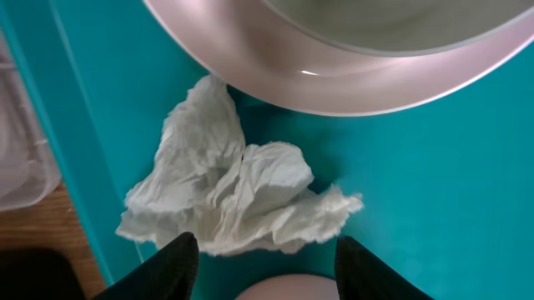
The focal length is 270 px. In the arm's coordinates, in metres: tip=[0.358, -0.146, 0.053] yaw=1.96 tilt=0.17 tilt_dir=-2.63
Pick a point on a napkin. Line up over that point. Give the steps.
Napkin: at (223, 191)
Where the gripper would land: (267, 201)
Error right in the picture ≈ -0.021 m
Error up in the picture ≈ 0.004 m
Picture right, in the arm's axes = (cos(yaw), sin(yaw)) = (cos(1.96), sin(1.96)) = (-0.379, 0.925)
Picture up, in the arm's axes = (-sin(yaw), cos(yaw)) = (-0.925, -0.379)
Move = error right * picture right + error up * picture up = -0.021 * (-0.379, 0.925) + 0.004 * (-0.925, -0.379) = (0.004, -0.021) m
Goal = tip + move = (0.358, -0.146) + (0.004, -0.021) = (0.362, -0.167) m
Distance to move = sqrt(0.004^2 + (-0.021)^2) = 0.021 m
Lined up to begin with (within 0.02 m)? 0.021 >= 0.02, so no
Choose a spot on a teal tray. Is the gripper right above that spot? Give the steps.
Teal tray: at (435, 158)
Where the gripper would land: (267, 201)
Error right in the picture ≈ 0.087 m
Error up in the picture ≈ 0.016 m
Picture right, in the arm's axes = (cos(yaw), sin(yaw)) = (cos(1.96), sin(1.96)) = (-0.379, 0.925)
Picture up, in the arm's axes = (-sin(yaw), cos(yaw)) = (-0.925, -0.379)
Move = error right * picture right + error up * picture up = 0.087 * (-0.379, 0.925) + 0.016 * (-0.925, -0.379) = (-0.048, 0.074) m
Goal = tip + move = (0.358, -0.146) + (-0.048, 0.074) = (0.310, -0.072) m
Distance to move = sqrt((-0.048)^2 + 0.074^2) = 0.088 m
Lined up (within 0.02 m)? 0.088 >= 0.02, so no
